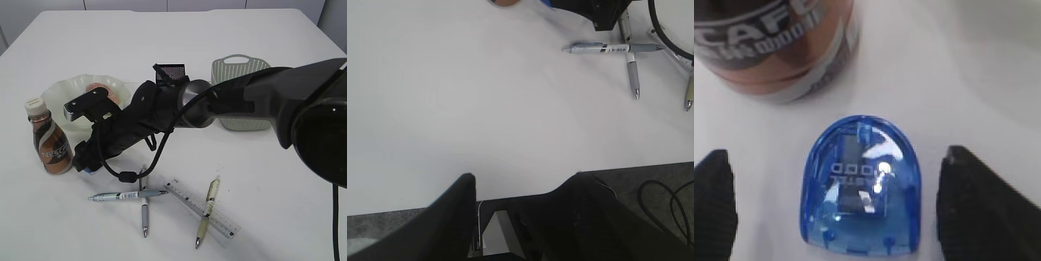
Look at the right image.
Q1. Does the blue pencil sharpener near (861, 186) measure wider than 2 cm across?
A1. yep

